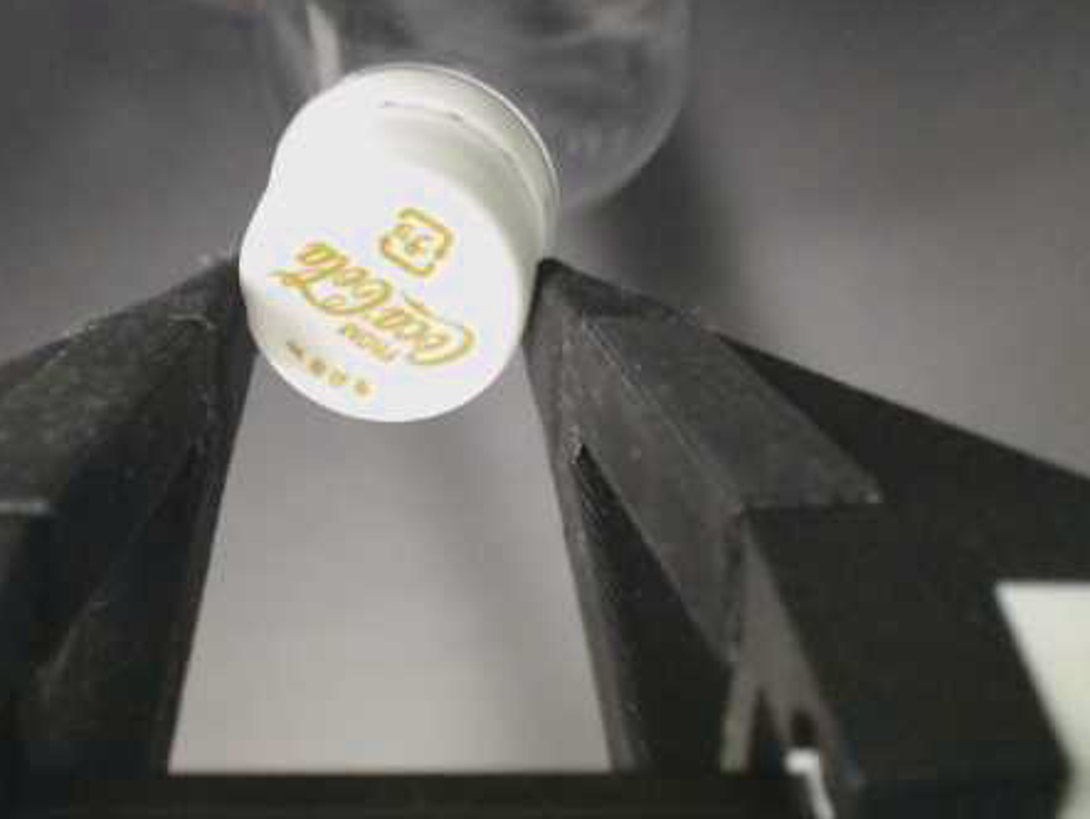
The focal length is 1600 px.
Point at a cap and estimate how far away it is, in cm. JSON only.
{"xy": [393, 282], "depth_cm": 15.1}
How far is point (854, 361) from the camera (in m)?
0.358
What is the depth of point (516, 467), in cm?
38.4
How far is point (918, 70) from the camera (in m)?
0.325
